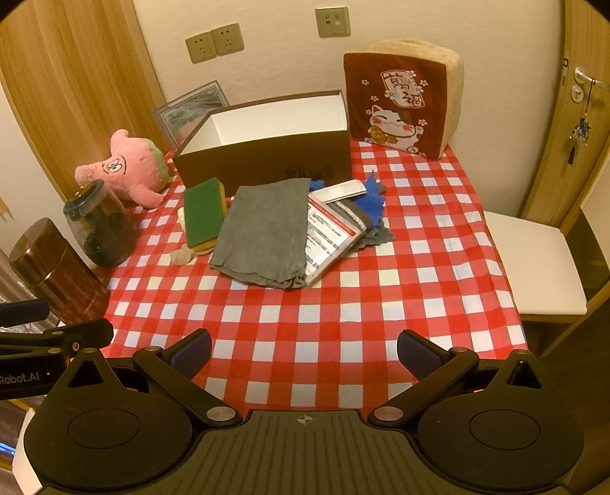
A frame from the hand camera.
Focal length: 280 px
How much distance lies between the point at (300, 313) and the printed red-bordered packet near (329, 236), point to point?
Close to 113 mm.
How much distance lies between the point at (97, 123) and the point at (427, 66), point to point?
Close to 731 mm.
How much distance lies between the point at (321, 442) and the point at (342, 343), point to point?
Close to 292 mm.
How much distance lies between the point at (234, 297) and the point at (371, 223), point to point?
Close to 224 mm.
